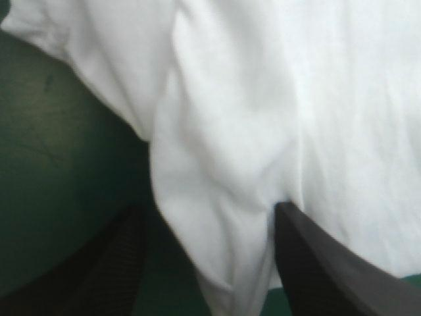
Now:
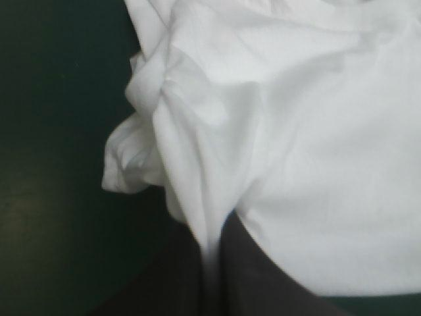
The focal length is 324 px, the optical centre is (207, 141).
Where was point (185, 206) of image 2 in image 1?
moved
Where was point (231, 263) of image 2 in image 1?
on the gripper
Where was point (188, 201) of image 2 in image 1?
moved
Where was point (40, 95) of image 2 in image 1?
out of view
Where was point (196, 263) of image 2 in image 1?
on the gripper
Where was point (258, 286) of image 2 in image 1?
on the gripper
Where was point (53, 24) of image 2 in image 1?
out of view
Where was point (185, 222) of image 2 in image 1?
on the gripper
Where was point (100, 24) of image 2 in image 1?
out of view
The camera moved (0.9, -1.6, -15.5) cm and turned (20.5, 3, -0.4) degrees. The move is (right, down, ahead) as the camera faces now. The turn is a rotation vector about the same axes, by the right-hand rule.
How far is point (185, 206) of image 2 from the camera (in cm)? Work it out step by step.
Match in image 1: it moved, so can't triangulate
Depth ~ 11.0 cm
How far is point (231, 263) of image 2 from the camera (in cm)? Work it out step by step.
Match in image 1: it moves with the camera, so can't triangulate
Depth ~ 7.9 cm
